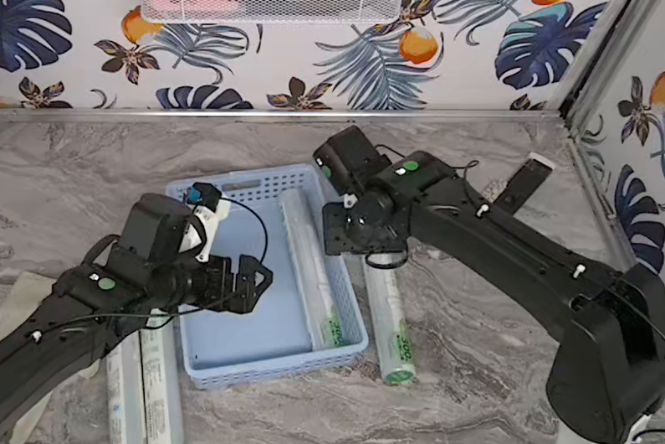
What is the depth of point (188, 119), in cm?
129.3
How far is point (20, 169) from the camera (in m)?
1.155
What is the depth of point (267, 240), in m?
0.658
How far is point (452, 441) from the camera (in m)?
0.853
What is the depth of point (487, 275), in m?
0.573
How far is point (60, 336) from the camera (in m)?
0.535
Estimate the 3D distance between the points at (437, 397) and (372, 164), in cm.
40.1
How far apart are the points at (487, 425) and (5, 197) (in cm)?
87.0
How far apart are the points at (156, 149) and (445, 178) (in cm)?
67.7
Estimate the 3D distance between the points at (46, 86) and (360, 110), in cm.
63.7
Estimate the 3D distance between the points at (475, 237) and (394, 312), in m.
0.389
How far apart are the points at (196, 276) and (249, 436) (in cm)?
28.1
